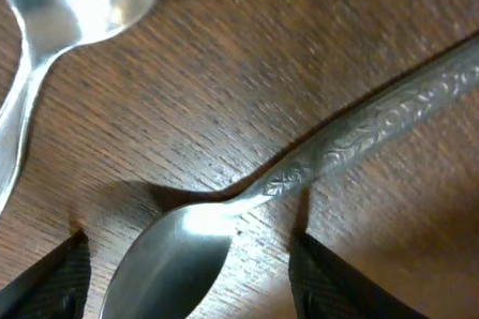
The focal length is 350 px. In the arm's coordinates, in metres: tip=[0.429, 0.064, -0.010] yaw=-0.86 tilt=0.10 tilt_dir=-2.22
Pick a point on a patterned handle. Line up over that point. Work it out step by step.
Patterned handle: at (373, 119)
Spot straight below the gripper: (188, 253)
Offset right in the image ≈ 0.041 m
Offset up in the image ≈ 0.041 m
Image right, in the arm's axes = (cos(yaw), sin(yaw)) = (cos(-0.86), sin(-0.86)) = (0.652, -0.758)
Image up, in the arm's axes = (-sin(yaw), cos(yaw)) = (0.758, 0.652)
Move = offset right × image right + offset up × image up = 0.041 × (0.652, -0.758) + 0.041 × (0.758, 0.652) = (0.058, -0.004) m
New position = tip + move = (0.429, 0.064) + (0.058, -0.004) = (0.487, 0.060) m
Distance to move = √(0.058² + (-0.004)²) = 0.058 m
Lined up to begin with (within 0.02 m)? 0.058 ≥ 0.02, so no
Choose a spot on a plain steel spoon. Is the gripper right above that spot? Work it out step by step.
Plain steel spoon: at (51, 1)
Spot straight below the gripper: (188, 253)
Offset right in the image ≈ -0.023 m
Offset up in the image ≈ 0.066 m
Image right, in the arm's axes = (cos(yaw), sin(yaw)) = (cos(-0.86), sin(-0.86)) = (0.652, -0.758)
Image up, in the arm's axes = (-sin(yaw), cos(yaw)) = (0.758, 0.652)
Move = offset right × image right + offset up × image up = -0.023 × (0.652, -0.758) + 0.066 × (0.758, 0.652) = (0.035, 0.060) m
New position = tip + move = (0.429, 0.064) + (0.035, 0.060) = (0.464, 0.124) m
Distance to move = √(0.035² + 0.060²) = 0.069 m
Lined up (within 0.02 m)? 0.069 ≥ 0.02, so no
